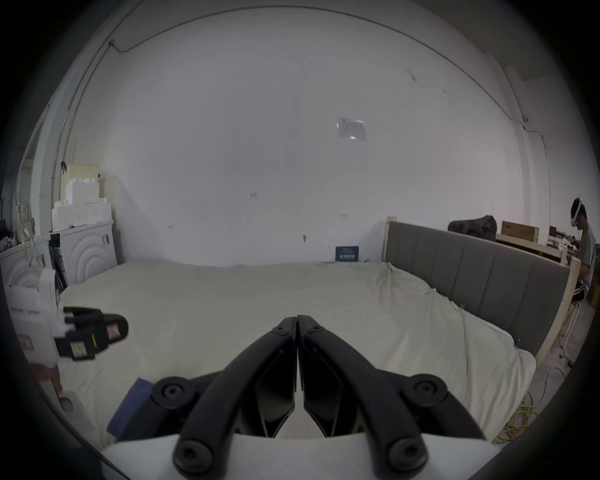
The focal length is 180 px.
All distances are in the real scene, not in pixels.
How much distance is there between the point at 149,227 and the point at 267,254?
97.9cm

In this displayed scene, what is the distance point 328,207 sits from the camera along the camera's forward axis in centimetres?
117.2

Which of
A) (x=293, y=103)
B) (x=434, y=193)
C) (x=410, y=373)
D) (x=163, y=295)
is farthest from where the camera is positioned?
(x=434, y=193)

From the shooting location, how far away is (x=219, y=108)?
3.116ft

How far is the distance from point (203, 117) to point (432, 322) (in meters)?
1.715

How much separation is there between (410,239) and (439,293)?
0.365 m

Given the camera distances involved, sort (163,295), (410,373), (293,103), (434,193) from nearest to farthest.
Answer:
(410,373) < (163,295) < (293,103) < (434,193)

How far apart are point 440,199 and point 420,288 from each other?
1.074 m

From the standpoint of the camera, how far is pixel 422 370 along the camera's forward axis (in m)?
0.303

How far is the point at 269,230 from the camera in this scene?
1158mm

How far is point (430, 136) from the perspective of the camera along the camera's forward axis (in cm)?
113.2

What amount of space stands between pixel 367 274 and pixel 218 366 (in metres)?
0.831

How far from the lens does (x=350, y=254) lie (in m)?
1.248

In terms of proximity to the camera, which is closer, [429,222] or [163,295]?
[163,295]

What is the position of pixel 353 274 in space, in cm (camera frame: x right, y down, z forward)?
(29.4, 18.9, 94.8)

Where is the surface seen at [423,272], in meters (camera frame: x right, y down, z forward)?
(0.626, 0.163, 0.752)

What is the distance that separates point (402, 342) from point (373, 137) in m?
1.288

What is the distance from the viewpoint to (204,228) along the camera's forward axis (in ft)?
3.633

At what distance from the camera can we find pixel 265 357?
63 millimetres

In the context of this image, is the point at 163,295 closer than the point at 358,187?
Yes

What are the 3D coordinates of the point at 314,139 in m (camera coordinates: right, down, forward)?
(0.098, -0.677, 1.073)

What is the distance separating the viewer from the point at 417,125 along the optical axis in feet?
3.624

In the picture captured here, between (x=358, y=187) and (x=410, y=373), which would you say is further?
(x=358, y=187)
